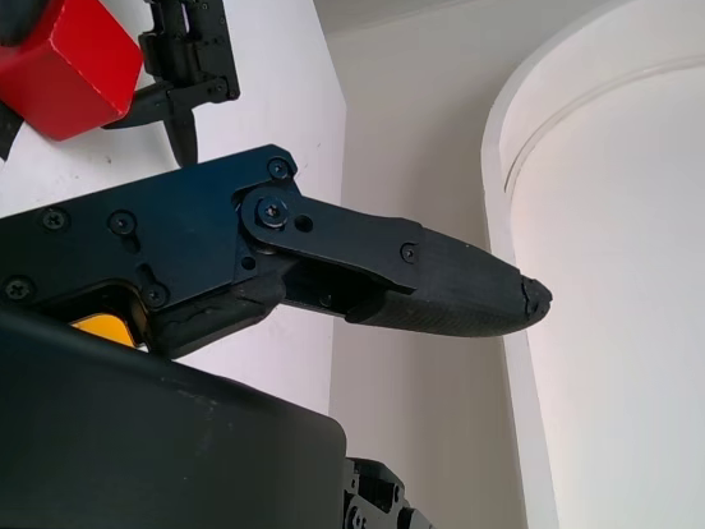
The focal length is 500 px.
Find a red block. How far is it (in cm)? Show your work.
Location: (70, 78)
Endpoints: (18, 113), (121, 26)
Size in the image = sqrt((121 - 18)^2 + (113 - 26)^2) = 135 px
Actual size: about 6.7 cm
Distance = focal length * actual size / size in the image = 500 * 6.7 / 135 = 24.8 cm
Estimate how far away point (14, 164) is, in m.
0.25
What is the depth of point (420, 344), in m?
1.03
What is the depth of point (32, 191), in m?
0.26
